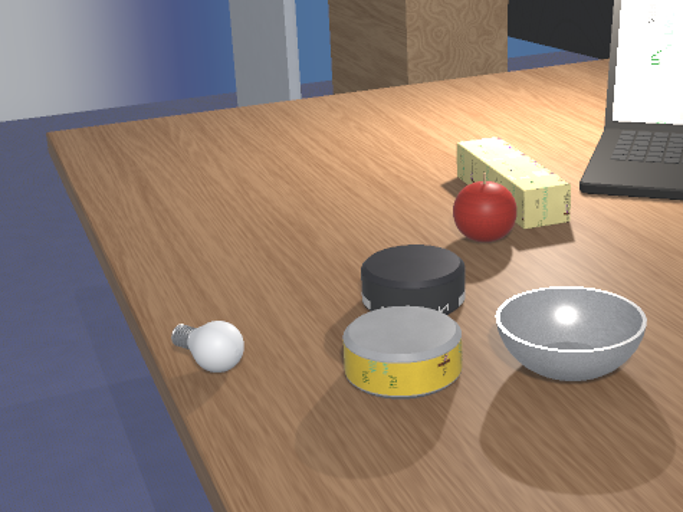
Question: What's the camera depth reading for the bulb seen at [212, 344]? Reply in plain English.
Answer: Looks like 819 millimeters.

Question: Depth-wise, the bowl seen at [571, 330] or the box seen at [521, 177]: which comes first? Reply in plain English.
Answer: The bowl is nearer the lens.

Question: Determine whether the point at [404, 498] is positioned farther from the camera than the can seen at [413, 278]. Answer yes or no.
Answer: No

